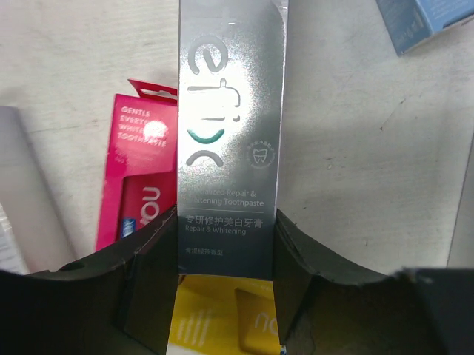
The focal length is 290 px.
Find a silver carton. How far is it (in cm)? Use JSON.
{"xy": [232, 40], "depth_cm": 11.8}
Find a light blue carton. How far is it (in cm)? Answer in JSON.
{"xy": [413, 21], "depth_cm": 13.0}
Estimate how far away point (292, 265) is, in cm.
8.5
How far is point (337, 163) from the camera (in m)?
0.172
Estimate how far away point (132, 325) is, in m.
0.077
